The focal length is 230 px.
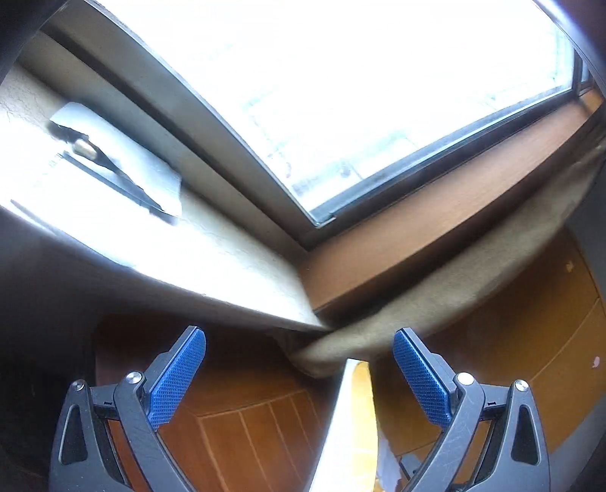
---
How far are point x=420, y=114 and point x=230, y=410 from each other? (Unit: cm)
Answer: Roughly 61.8 cm
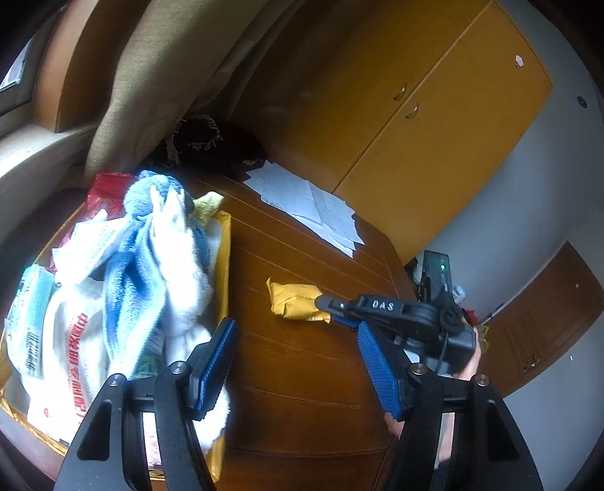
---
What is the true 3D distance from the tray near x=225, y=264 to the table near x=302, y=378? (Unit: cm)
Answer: Roughly 15.2 cm
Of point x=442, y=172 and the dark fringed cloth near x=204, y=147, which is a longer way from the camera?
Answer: Point x=442, y=172
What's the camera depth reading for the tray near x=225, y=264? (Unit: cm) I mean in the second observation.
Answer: Roughly 22.8 cm
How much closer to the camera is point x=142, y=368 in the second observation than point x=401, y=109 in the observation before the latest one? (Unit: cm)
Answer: 25.2 cm
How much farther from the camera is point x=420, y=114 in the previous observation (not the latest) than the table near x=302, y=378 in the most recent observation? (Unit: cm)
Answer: 12.9 cm
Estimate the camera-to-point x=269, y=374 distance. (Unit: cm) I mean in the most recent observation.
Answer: Roughly 22.3 cm
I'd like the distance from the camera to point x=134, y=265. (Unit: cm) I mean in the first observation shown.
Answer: Roughly 12.8 cm
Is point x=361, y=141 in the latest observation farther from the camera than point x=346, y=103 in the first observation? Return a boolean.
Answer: True
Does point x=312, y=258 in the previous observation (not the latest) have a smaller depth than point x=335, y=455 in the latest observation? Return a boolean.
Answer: False
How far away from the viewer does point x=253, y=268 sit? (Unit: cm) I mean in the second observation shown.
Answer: Roughly 31.7 cm
